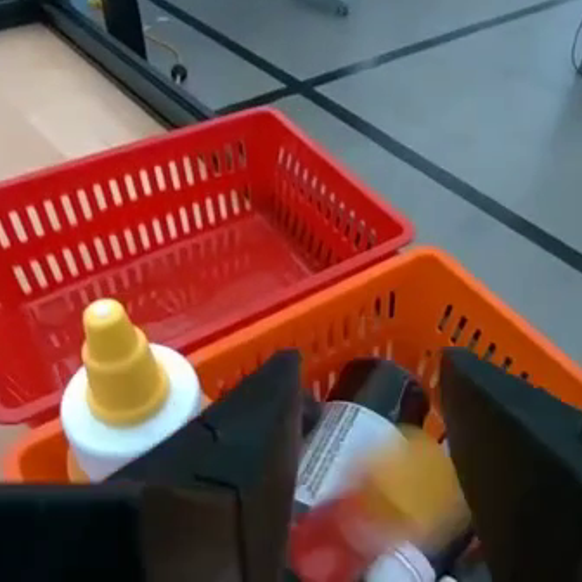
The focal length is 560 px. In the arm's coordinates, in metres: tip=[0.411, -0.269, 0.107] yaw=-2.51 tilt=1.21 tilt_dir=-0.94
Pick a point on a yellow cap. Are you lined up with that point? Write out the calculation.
Yellow cap: at (129, 383)
Where the gripper would land if it went straight down: (341, 575)
Offset right in the image ~ -0.044 m
Offset up in the image ~ -0.009 m (as if seen from straight overhead; perspective puts the point's pixel above the landing spot)
Image right, in the arm's axes = (cos(yaw), sin(yaw)) = (cos(-2.51), sin(-2.51)) = (-0.807, -0.590)
Image up, in the arm's axes = (-sin(yaw), cos(yaw)) = (0.590, -0.807)
Move = offset right * image right + offset up * image up = -0.044 * (-0.807, -0.590) + (-0.009) * (0.590, -0.807) = (0.030, 0.033) m
Target = tip + move = (0.411, -0.269) + (0.030, 0.033) = (0.441, -0.236) m
Distance to move = sqrt(0.030**2 + 0.033**2) = 0.045 m
Lined up (within 0.02 m)? 0.045 >= 0.02, so no
